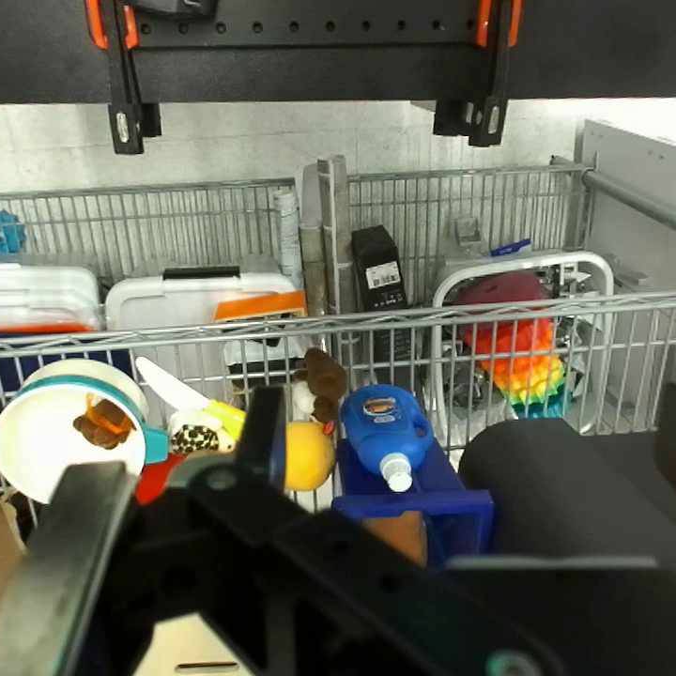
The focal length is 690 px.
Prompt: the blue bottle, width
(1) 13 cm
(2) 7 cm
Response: (2) 7 cm

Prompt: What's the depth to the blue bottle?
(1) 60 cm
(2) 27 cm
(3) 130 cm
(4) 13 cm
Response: (1) 60 cm

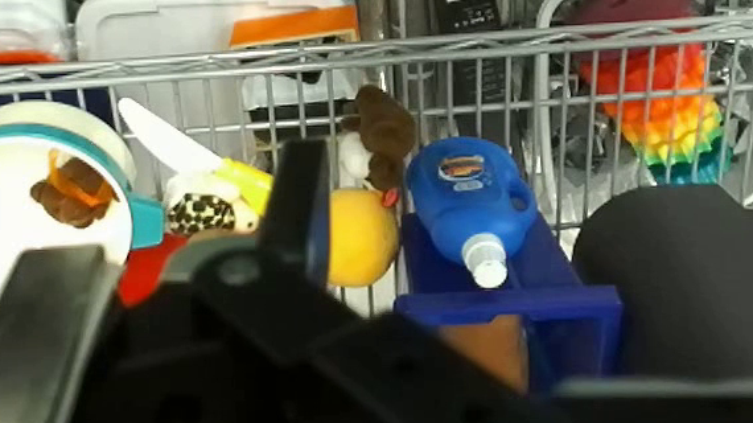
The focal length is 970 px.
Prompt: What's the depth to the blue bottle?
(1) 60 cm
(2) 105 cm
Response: (1) 60 cm

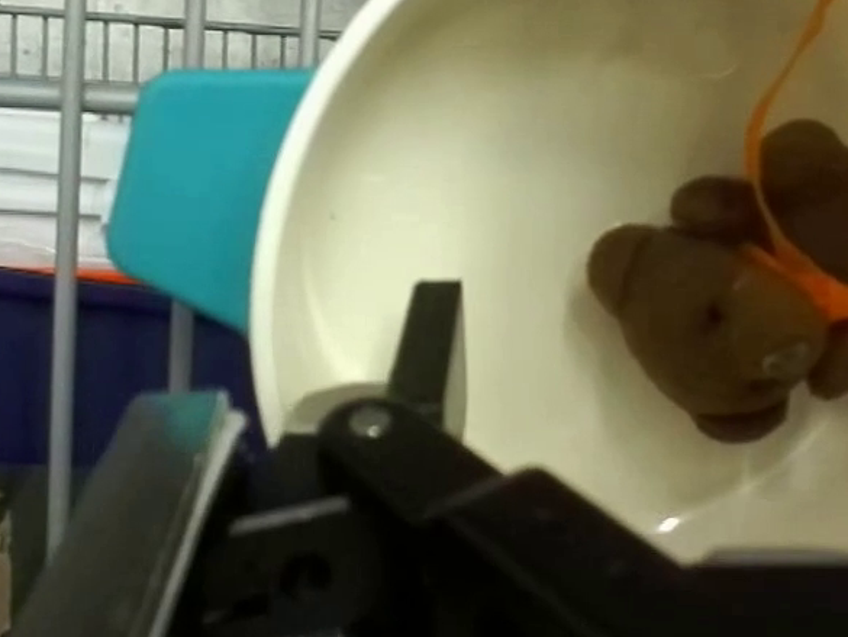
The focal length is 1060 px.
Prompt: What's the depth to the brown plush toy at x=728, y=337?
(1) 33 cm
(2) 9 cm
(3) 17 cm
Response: (3) 17 cm

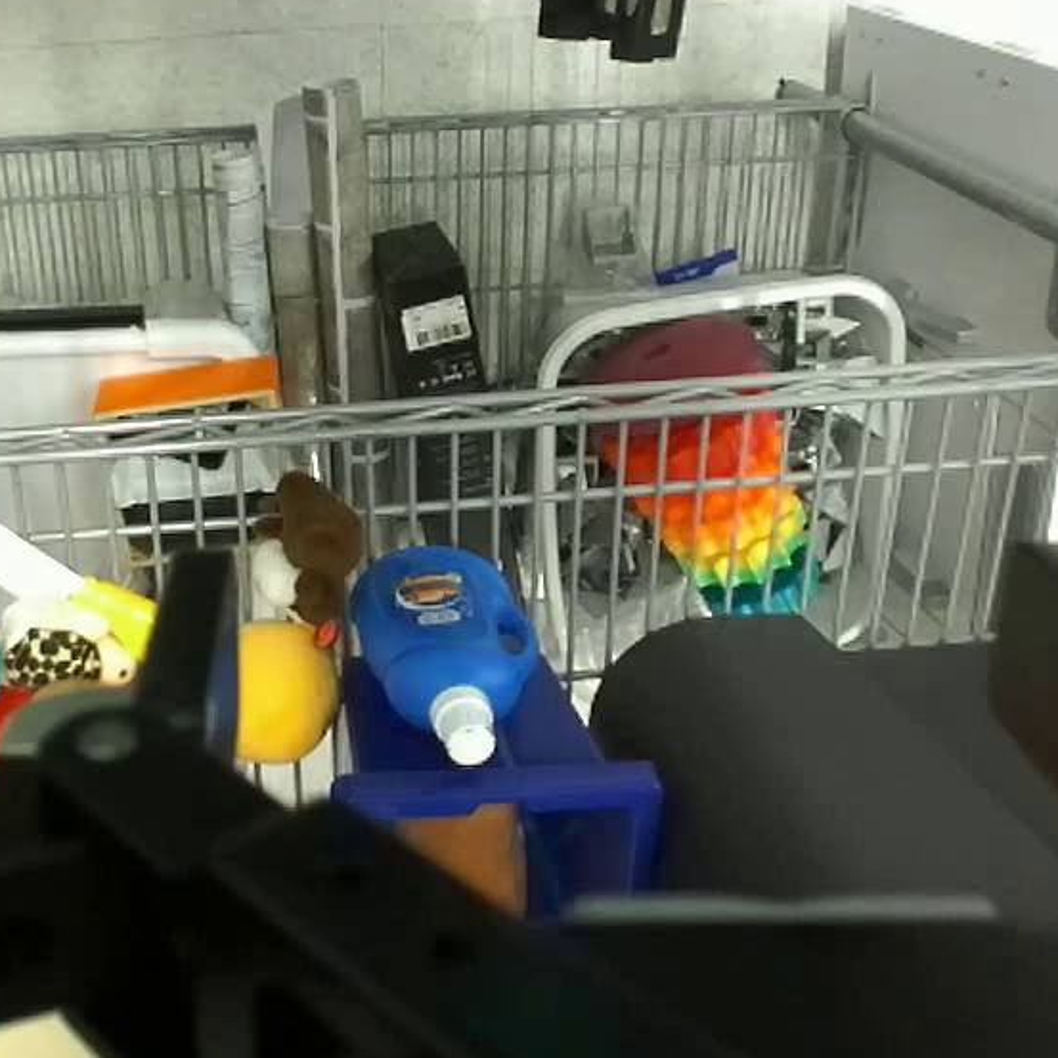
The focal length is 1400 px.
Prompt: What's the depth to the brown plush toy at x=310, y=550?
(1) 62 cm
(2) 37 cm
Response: (1) 62 cm

